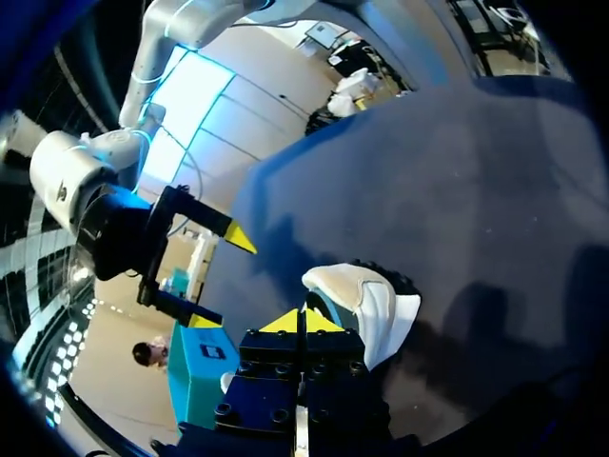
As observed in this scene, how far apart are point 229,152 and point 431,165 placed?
6.799 ft

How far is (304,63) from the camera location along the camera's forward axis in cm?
199.4

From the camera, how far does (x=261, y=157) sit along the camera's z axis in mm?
2113

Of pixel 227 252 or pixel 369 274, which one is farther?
pixel 227 252

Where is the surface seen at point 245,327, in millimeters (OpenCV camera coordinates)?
(-140, 231, 439)

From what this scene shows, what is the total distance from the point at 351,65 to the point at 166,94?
6.598 feet

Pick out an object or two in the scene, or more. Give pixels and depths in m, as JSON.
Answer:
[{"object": "shoe", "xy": [376, 300], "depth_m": 0.149}]

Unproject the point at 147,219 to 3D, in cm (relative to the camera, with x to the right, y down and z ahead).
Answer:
(-14.7, -1.3, 15.0)

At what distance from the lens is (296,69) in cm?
198.1

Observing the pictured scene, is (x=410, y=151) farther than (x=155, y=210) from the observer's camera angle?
Yes

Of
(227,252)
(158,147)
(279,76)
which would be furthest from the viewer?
(279,76)

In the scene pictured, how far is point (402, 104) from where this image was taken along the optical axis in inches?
11.97

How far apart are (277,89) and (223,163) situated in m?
1.141

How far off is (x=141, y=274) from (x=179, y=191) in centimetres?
9.9

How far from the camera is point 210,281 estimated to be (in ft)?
2.645

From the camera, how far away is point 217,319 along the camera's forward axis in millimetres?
188

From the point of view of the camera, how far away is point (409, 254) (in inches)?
8.43

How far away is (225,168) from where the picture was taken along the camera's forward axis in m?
1.930
